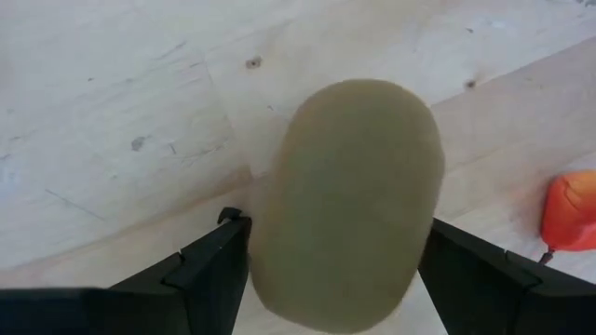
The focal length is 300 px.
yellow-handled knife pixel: Not in view
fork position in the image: No fork in this image
